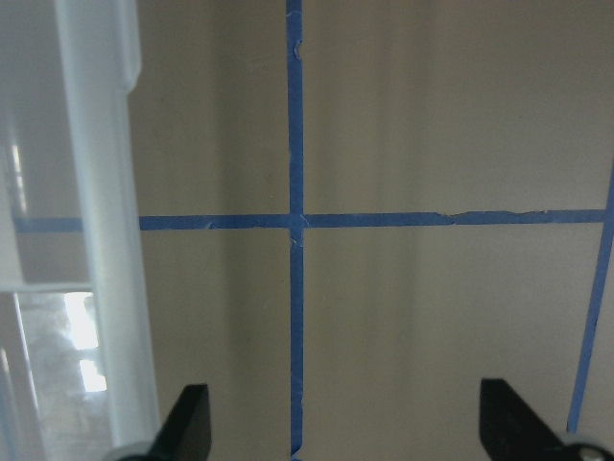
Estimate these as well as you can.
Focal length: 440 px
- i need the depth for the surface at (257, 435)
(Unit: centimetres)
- 36.4 centimetres
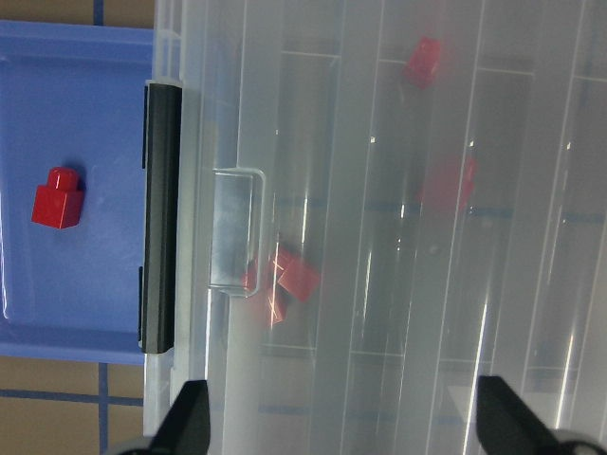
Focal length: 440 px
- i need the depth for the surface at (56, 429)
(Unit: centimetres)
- 49.5 centimetres
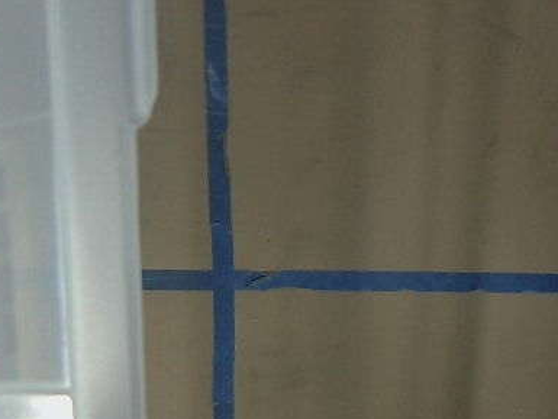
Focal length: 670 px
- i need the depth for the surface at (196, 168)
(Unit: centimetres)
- 31.3 centimetres
